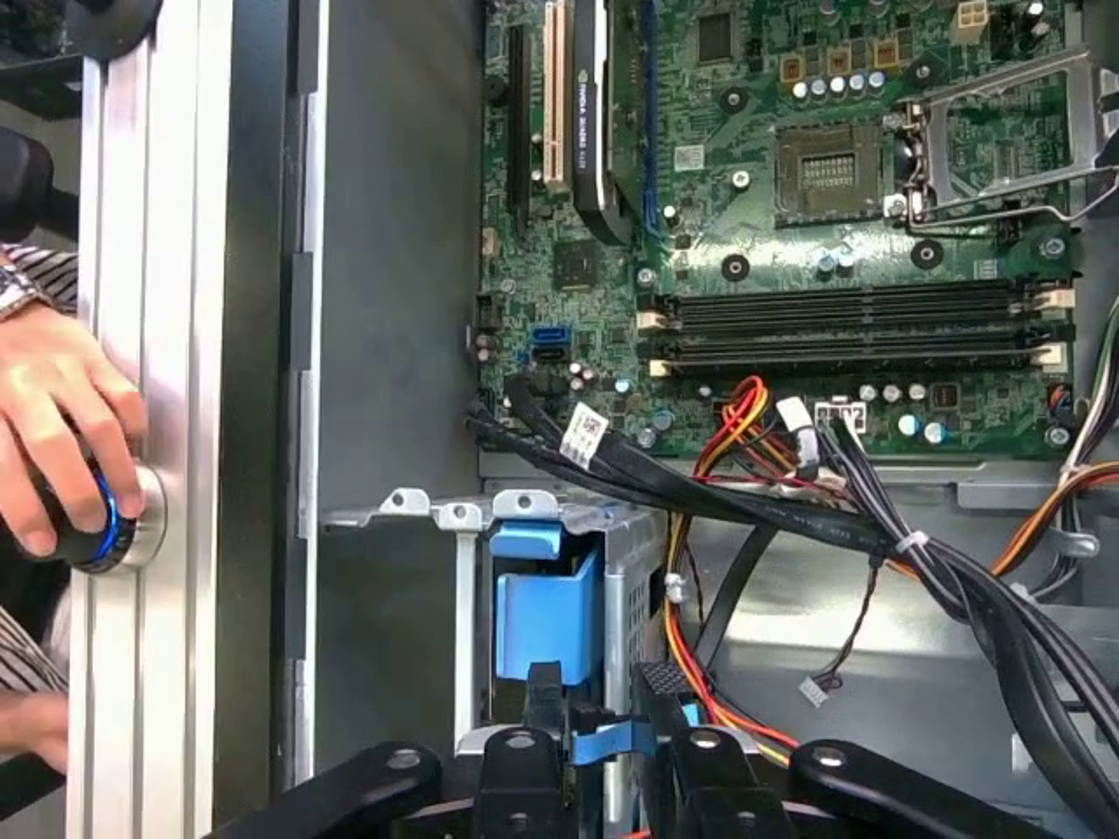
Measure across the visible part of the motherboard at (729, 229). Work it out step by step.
True size ≈ 24.2 cm
Edges: (483, 229), (1074, 229)
Apparent size = 1074 - 483 = 591 px
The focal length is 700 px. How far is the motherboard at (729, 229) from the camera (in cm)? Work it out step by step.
Distance = focal length · true size / apparent size = 700 · 24.2 / 591 = 28.7 cm
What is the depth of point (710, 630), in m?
0.264
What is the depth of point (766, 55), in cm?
29.8
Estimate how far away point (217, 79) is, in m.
0.418
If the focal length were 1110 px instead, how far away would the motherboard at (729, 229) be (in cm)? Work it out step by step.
Distance = focal length · true size / apparent size = 1110 · 24.2 / 591 = 45.5 cm
